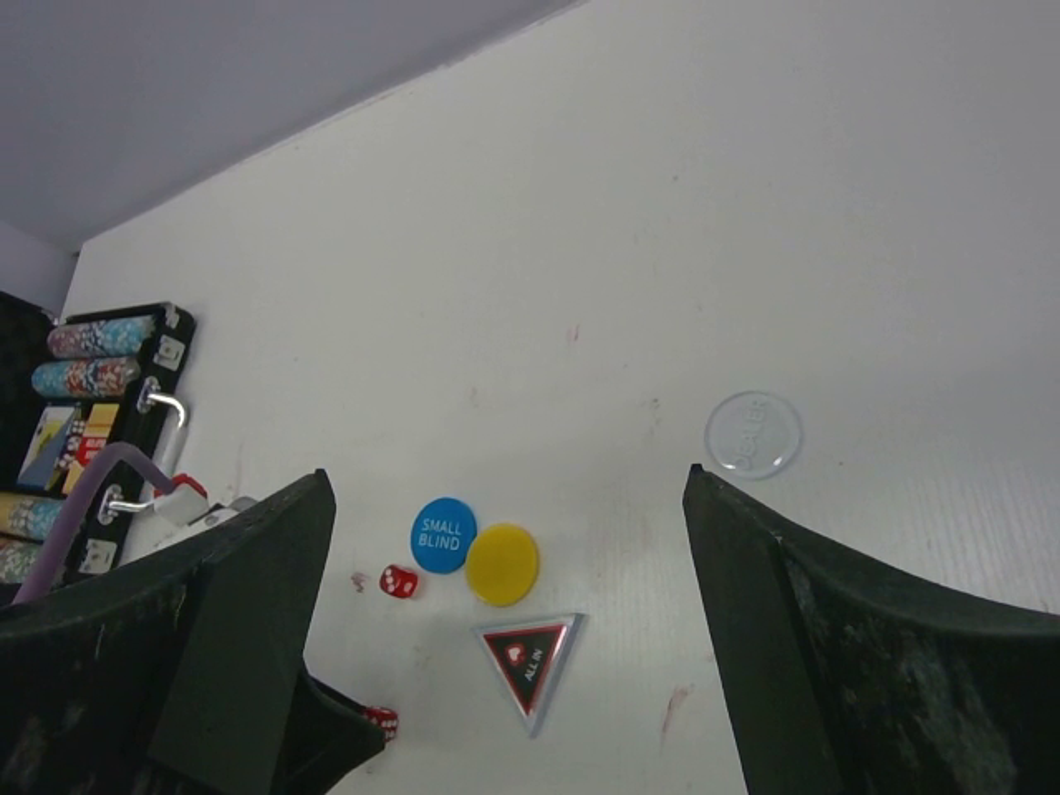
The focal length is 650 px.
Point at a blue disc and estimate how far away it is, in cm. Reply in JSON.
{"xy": [443, 537], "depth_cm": 42.8}
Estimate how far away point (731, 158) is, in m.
0.43
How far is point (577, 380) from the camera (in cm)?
42.7
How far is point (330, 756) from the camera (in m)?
0.34
